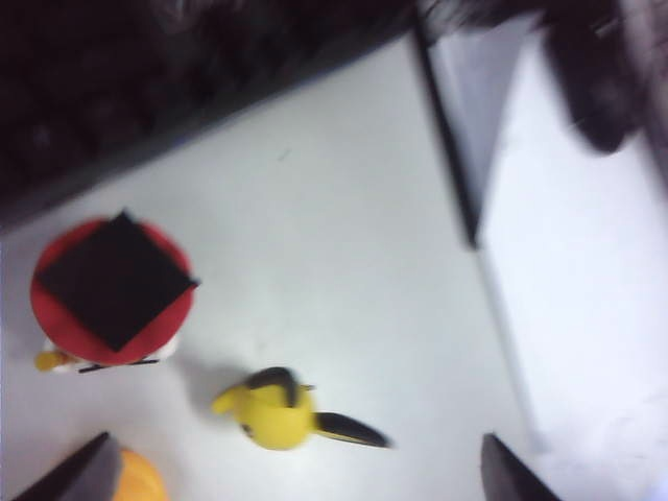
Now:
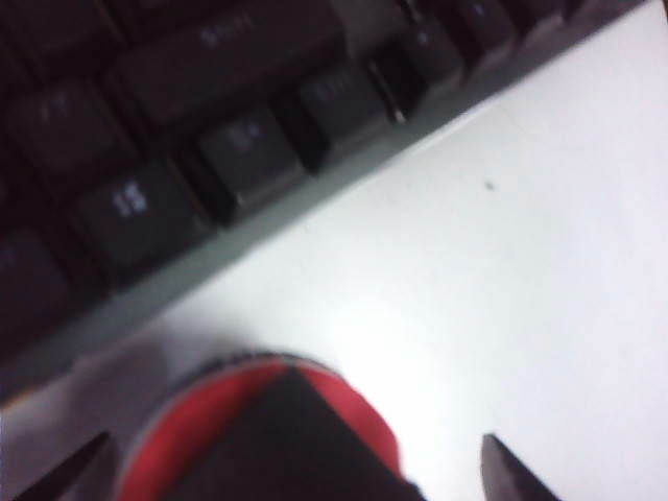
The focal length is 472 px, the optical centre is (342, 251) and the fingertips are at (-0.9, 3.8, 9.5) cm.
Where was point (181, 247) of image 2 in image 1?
[70, 164]
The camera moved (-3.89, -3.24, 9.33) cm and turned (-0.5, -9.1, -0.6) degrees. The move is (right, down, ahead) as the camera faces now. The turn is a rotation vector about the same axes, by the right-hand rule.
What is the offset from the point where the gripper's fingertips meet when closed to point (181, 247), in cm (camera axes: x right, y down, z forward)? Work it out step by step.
In image 1: (70, 164)
Lens distortion: small
Without the rotation = (70, 164) rotated by (0.5, 9.1, 0.6) degrees = (163, 164)
Shift in y = 164 - 247 = -83 px
Pixels from centre = 164 - 251 = -87 px
Depth = (focal length × move down - pixels from centre × move ahead) / shift = (472 × (-3.24) - (-87) × 9.33) / (-83) = (-1529.28 - (-811.71)) / (-83) = -717.57 / (-83) = 8.6 cm
Right of the camera = (x - centre x) × depth / focal length = (181 - 342) × 8.6 / 472 = -2.9 cm
Down from the camera = (y - centre y) × depth / focal length = (247 - 251) × 8.6 / 472 = -0.1 cm
Offset = (right, down, depth) - fingertips = (-2.9, -0.1, 8.6) - (-0.9, 3.8, 9.5) = (-2.0, -3.9, -0.9) cm
Between the fingers? no
